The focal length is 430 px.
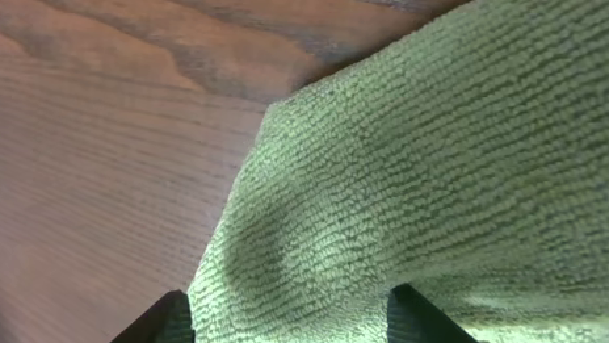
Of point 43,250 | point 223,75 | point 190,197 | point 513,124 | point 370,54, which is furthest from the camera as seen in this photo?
point 43,250

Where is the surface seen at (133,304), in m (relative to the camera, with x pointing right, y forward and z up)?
(-0.074, 0.180, -0.057)

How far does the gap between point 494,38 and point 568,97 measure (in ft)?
0.058

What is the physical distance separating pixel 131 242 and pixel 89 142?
43mm

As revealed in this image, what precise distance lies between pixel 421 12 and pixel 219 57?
0.059 metres

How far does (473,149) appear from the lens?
0.089 metres

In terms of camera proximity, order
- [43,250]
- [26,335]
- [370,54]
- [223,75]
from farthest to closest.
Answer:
[26,335]
[43,250]
[223,75]
[370,54]

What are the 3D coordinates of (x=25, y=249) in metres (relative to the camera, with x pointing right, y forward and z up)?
(-0.141, 0.207, -0.039)

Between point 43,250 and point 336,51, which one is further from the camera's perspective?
point 43,250

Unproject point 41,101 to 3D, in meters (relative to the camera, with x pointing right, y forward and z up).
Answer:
(-0.109, 0.169, 0.029)

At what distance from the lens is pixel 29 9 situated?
0.512 ft

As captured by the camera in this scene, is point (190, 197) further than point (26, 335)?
No

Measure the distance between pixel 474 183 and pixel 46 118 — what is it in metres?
0.165

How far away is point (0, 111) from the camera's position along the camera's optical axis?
0.183 metres

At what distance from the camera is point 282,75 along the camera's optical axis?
11.9 cm

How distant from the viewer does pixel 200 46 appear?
128 millimetres

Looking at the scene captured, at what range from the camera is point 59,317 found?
0.212 meters

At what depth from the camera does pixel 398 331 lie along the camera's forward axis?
8.7cm

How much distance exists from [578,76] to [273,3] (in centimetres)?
7.3

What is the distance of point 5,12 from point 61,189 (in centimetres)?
7.5

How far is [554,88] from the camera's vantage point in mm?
80

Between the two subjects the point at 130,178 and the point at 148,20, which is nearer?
the point at 148,20

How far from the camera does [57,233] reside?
0.190 m
